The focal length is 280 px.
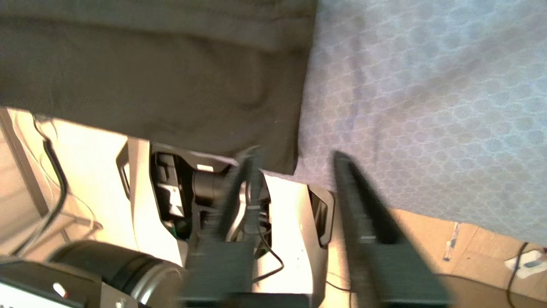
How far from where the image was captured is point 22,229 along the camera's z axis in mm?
1327

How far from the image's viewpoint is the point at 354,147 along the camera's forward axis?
6.36 inches

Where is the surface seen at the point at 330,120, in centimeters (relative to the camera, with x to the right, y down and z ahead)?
(3.2, -2.0, 15.8)

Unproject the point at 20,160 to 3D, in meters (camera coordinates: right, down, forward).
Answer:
(-1.196, 0.022, 1.284)

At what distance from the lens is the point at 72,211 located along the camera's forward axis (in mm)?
1353

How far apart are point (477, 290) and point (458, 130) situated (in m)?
0.802

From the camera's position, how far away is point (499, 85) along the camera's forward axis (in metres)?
0.121

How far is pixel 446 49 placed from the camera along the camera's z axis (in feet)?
0.387

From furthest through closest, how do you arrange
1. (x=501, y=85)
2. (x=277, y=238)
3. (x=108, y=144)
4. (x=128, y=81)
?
(x=108, y=144) → (x=277, y=238) → (x=128, y=81) → (x=501, y=85)

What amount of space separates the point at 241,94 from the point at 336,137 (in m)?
0.064

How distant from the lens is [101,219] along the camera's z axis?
1.294 metres

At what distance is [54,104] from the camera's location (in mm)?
235

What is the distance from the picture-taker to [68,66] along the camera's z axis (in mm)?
211

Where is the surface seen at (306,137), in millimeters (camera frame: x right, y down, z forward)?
(20, -11, 173)

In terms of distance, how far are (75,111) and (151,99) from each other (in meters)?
0.087

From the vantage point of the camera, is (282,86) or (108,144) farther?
(108,144)

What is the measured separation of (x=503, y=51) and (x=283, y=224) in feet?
1.682

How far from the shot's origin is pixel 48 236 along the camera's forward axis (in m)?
1.278

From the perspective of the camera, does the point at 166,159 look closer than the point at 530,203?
No

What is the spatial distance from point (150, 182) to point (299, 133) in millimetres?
627

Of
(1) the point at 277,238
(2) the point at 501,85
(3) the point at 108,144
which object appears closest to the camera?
(2) the point at 501,85

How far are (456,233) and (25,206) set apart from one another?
1.794 metres

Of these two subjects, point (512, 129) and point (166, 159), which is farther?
point (166, 159)
